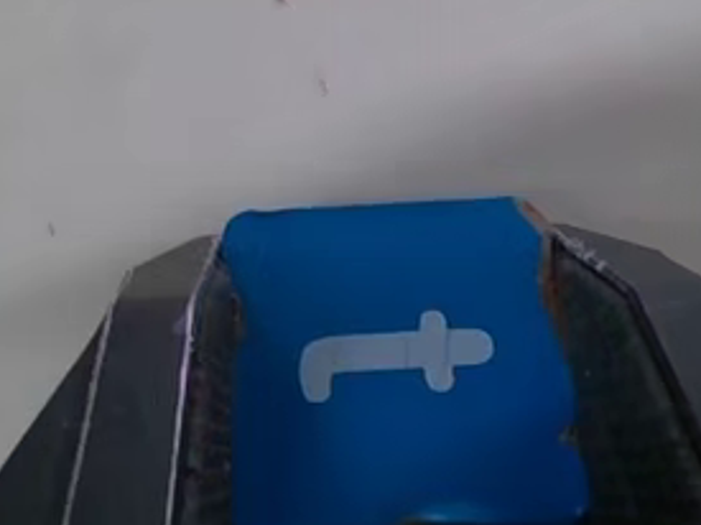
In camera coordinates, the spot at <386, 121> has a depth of 119 mm.
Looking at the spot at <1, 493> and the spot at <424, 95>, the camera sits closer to the spot at <1, 493>.
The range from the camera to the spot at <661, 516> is 69 mm.
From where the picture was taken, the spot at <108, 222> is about 113 mm away.
